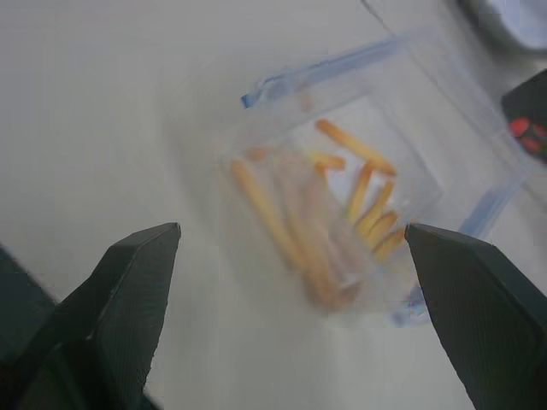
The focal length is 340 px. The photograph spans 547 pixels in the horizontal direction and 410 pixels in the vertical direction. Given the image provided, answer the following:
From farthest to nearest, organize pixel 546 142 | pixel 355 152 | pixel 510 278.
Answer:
pixel 546 142
pixel 355 152
pixel 510 278

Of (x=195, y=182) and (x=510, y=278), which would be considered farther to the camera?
(x=195, y=182)

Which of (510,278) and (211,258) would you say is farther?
(211,258)

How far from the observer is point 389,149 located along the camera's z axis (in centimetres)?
24.9

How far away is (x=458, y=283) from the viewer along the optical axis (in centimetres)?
7.6

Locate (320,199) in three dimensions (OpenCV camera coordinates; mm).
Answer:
(28, -4, 207)

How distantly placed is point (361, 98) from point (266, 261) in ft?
0.491

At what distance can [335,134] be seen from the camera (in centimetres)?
22.9

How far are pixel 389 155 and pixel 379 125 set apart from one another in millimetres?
24

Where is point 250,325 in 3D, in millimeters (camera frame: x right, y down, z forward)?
(-11, 58, 162)

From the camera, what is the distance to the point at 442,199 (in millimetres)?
258

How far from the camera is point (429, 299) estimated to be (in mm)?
89

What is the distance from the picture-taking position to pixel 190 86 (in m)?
0.188

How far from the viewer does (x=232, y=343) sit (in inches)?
6.05

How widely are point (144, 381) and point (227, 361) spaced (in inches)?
3.32

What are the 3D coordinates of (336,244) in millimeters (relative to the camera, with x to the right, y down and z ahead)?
(37, 23, 201)

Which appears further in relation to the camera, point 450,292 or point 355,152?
point 355,152

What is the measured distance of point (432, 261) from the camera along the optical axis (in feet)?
0.287

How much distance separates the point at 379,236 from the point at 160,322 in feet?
0.543

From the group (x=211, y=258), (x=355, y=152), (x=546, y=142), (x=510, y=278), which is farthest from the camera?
(x=546, y=142)

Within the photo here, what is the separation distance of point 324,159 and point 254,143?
1.94 inches

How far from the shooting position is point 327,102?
23.6 centimetres

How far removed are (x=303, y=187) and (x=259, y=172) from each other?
0.098 feet
